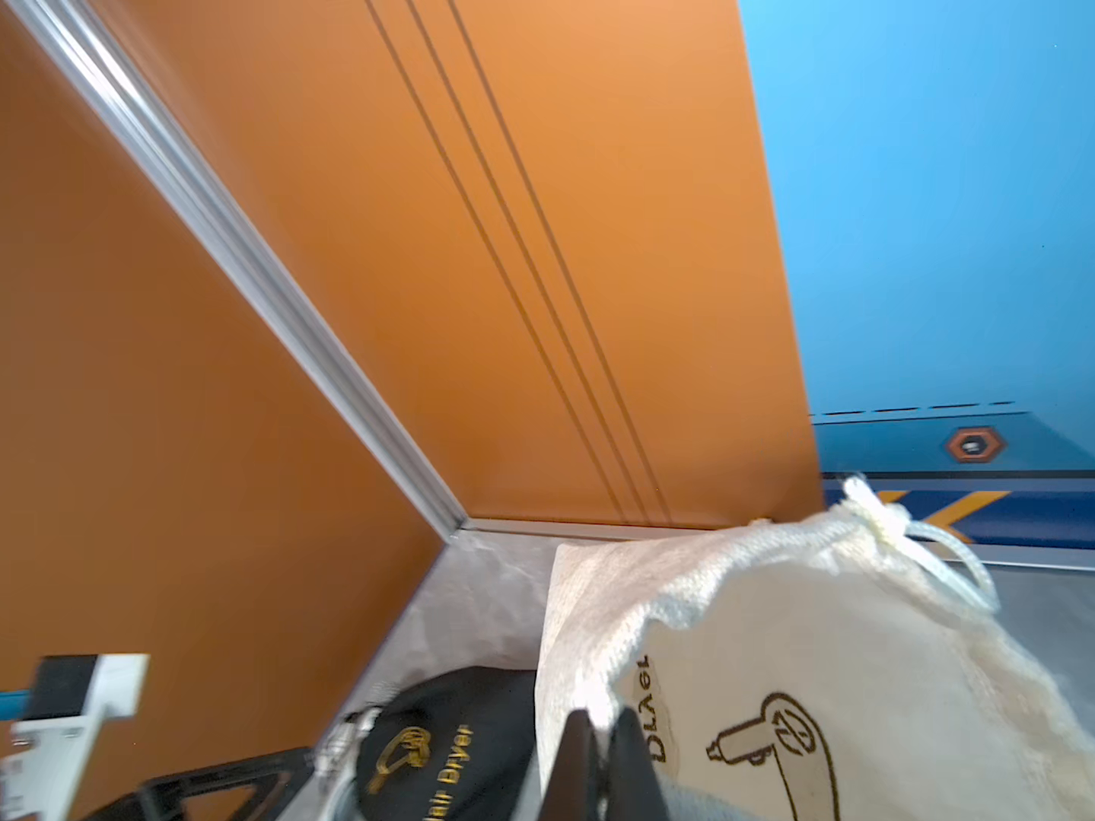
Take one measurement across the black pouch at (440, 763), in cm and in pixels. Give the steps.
Actual size: about 17.7 cm
Opposite edges: (364, 740), (520, 787)
Size in pixels = sqrt((520 - 364)^2 + (787 - 740)^2) = 163 px
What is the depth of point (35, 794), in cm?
25.6
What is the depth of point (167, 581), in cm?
57.0
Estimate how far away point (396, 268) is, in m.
0.58
